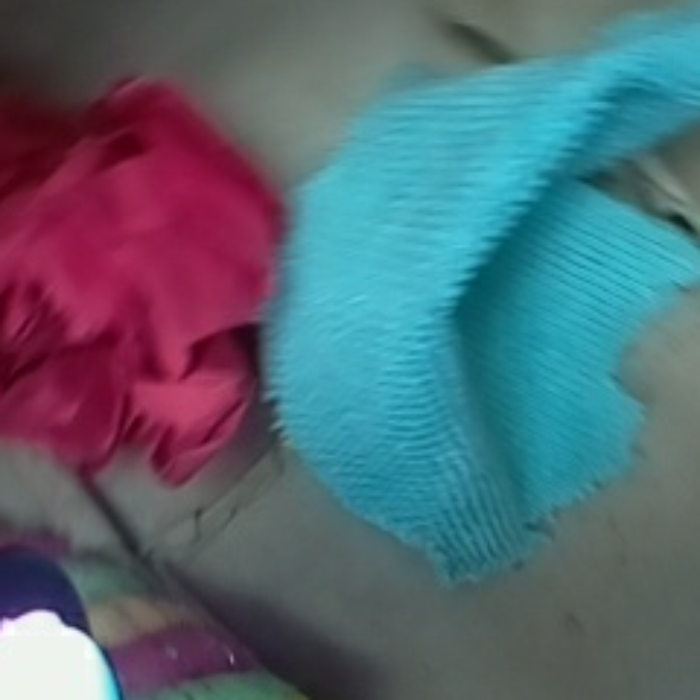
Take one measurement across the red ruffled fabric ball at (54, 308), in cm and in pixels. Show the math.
Physical size ≈ 5.2 cm
Opposite edges: (31, 447), (88, 104)
Size in the image = √((88 − 31)² + (447 − 104)²) = 348 px
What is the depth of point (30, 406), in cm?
13.8
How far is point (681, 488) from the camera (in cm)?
17.1
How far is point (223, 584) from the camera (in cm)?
16.5
